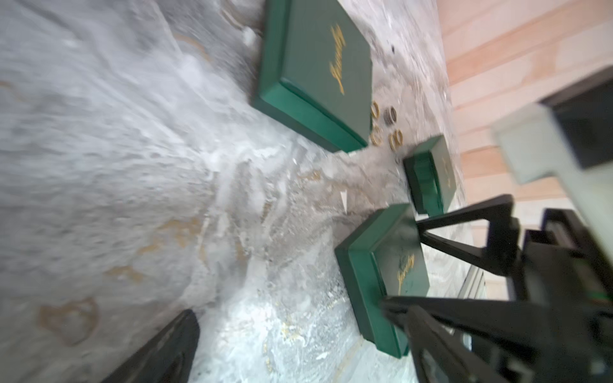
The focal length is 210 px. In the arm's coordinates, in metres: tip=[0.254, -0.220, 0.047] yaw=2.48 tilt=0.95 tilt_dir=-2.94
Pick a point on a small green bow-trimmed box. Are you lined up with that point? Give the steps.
Small green bow-trimmed box: pixel (380, 256)
Where the gripper would land if lowered vertically: (259, 302)
Gap right in the picture ≈ 0.075 m
Gap up in the picture ≈ 0.022 m
Picture right, in the arm's axes = (cos(yaw), sin(yaw)) = (cos(2.48), sin(2.48)) = (-0.789, 0.614)
Picture up, in the arm's axes = (-sin(yaw), cos(yaw)) = (-0.614, -0.789)
Move = gap right × picture right + gap up × picture up = 0.075 × (-0.789, 0.614) + 0.022 × (-0.614, -0.789) = (-0.073, 0.029) m
Target = tip + move = (0.254, -0.220) + (-0.073, 0.029) = (0.181, -0.191) m
Length of the move = √((-0.073)² + 0.029²) = 0.079 m
Lined up (within 0.02 m)? 0.079 ≥ 0.02, so no
